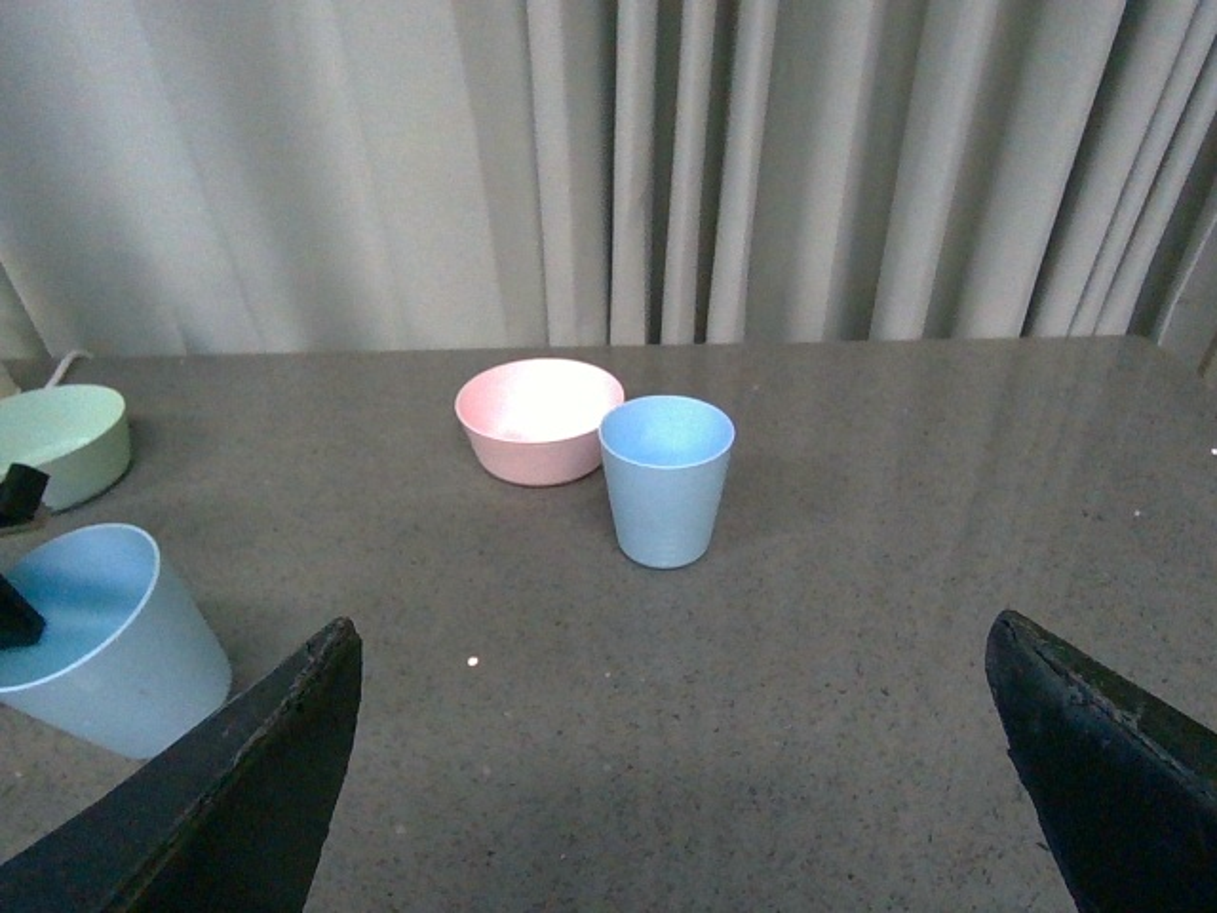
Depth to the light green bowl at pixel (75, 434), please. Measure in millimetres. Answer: It's about 581 millimeters away.
